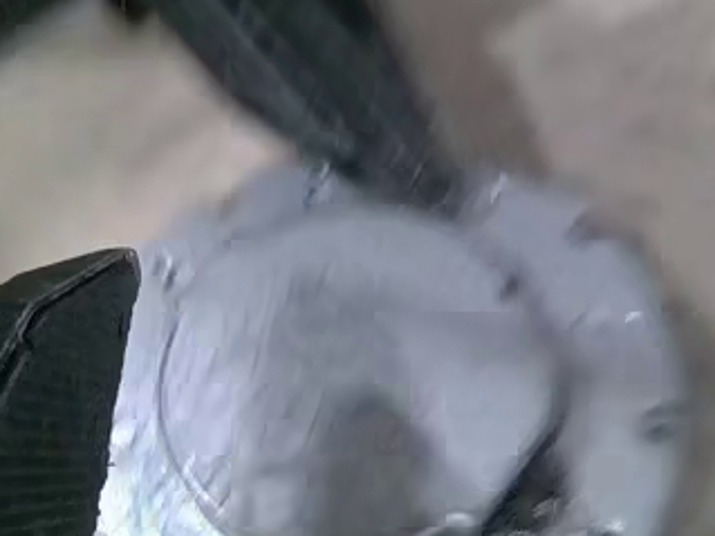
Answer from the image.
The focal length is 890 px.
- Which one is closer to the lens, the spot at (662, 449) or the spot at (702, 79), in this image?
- It looks like the spot at (662, 449) is nearer.
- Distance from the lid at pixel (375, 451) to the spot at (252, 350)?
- Roughly 25 millimeters in a straight line.
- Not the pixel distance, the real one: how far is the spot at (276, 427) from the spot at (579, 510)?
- Around 44 millimeters.
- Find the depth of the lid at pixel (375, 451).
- It's 128 millimeters away.
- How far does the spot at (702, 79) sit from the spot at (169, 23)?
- Roughly 114 millimeters.
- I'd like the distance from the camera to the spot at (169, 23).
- It's roughly 139 millimeters from the lens.
